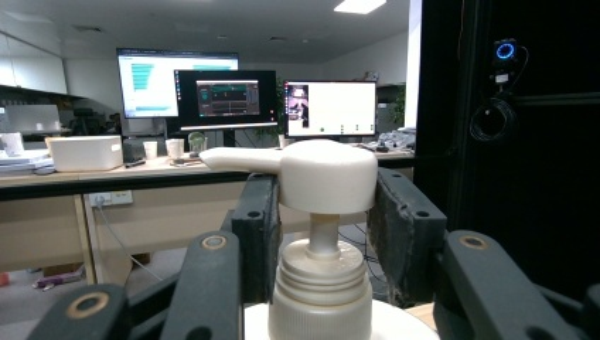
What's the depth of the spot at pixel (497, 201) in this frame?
The spot at pixel (497, 201) sits about 129.7 centimeters away.
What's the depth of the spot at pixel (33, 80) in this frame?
The spot at pixel (33, 80) sits about 527.6 centimeters away.
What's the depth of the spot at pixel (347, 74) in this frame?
The spot at pixel (347, 74) sits about 612.6 centimeters away.
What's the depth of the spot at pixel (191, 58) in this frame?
The spot at pixel (191, 58) sits about 362.8 centimeters away.
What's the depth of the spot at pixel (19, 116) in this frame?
The spot at pixel (19, 116) sits about 351.8 centimeters away.
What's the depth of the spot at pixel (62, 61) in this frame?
The spot at pixel (62, 61) sits about 561.3 centimeters away.
